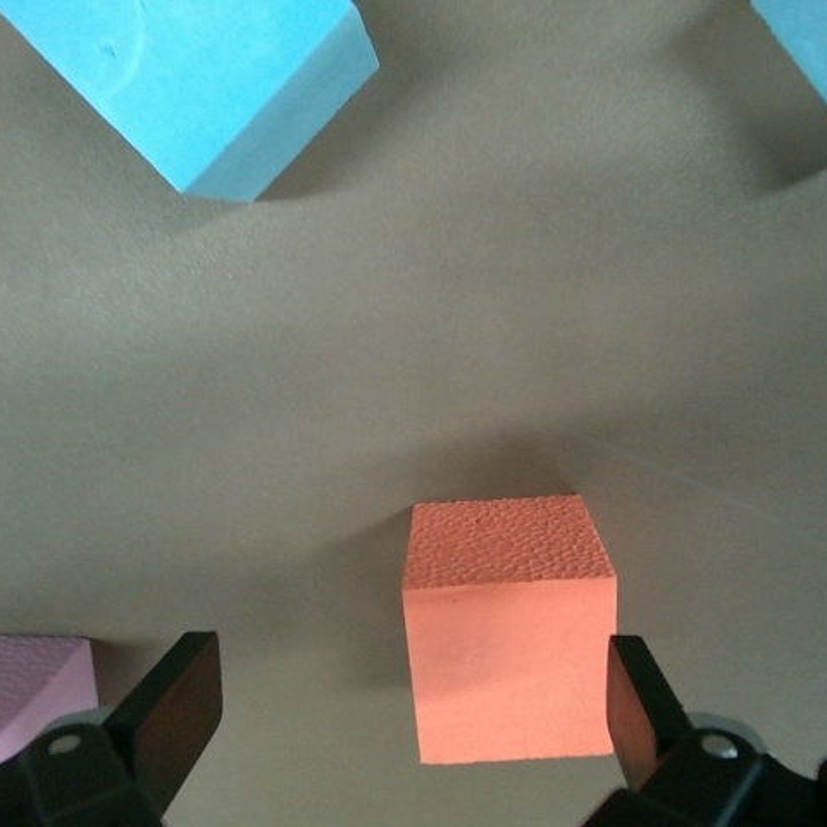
Q1. my fingertips and the light blue block at column 217, row 87: how far apart?
A1. 14.5cm

